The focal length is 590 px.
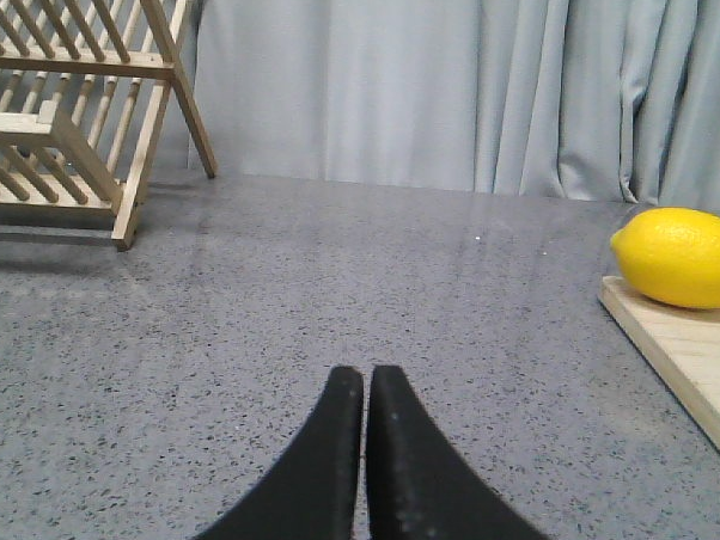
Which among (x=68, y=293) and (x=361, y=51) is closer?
(x=68, y=293)

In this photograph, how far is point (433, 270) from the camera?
1.570 ft

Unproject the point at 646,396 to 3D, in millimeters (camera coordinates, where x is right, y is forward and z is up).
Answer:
(153, 319, -67)

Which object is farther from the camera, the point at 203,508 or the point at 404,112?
the point at 404,112

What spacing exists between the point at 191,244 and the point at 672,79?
57.7 cm

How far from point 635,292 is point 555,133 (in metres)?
0.378

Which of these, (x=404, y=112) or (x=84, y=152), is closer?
(x=84, y=152)

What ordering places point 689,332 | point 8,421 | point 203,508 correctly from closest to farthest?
point 203,508, point 8,421, point 689,332

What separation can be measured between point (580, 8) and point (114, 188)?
0.549 m

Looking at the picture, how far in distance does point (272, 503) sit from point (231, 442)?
0.205m

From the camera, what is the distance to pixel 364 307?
40.1 centimetres

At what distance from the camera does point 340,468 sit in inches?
3.11

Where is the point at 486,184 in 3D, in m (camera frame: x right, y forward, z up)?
(0.166, 0.767, 0.112)

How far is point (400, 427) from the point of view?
0.294 ft

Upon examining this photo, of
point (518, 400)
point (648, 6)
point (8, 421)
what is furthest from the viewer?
point (648, 6)

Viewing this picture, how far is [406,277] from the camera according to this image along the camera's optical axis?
457 millimetres

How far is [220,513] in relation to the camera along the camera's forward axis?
0.228 m

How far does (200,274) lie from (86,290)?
76 mm

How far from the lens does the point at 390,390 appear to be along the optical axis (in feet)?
0.332

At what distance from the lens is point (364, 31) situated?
71.7 centimetres

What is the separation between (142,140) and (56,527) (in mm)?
371

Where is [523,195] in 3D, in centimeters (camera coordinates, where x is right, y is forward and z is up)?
(21.0, 75.3, 9.6)

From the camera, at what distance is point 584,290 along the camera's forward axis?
454 millimetres
